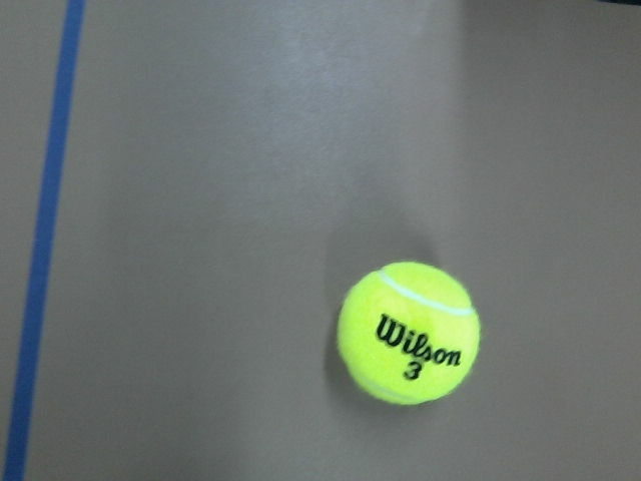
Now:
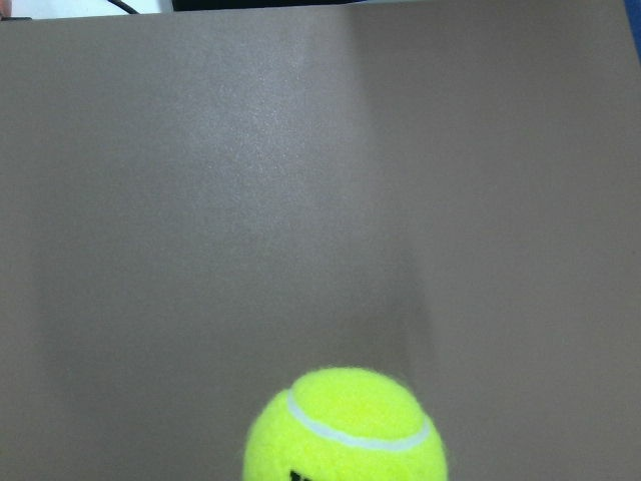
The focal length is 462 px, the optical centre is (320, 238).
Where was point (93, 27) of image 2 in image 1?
out of view
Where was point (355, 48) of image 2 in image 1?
[463, 26]
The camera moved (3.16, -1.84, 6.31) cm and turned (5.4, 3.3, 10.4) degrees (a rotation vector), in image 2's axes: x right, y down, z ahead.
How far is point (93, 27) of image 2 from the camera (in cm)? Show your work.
Same point in image 1: out of view, so can't triangulate
Estimated depth ≈ 22.5 cm
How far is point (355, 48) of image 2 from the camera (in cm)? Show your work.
Same point in image 1: (463, 26)
Lens distortion: small
Without the rotation = (463, 26) rotated by (-5.4, -3.3, -10.4) degrees = (395, 60)
Parallax in x = 395 - 355 = 40 px
Pixels from centre = 395 - 320 = 75 px
Depth = (focal length · move right - pixels from centre · move ahead) / parallax = (462 · 3.16 - 75 · 6.31) / 40 = (1459.92 - 473.25) / 40 = 986.67 / 40 = 24.7 cm
